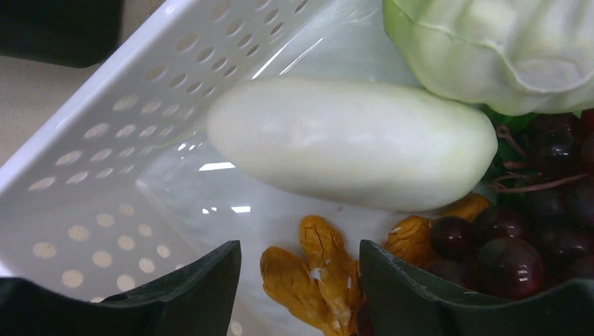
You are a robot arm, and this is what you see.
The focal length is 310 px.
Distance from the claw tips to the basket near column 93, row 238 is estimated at 0.09 m.
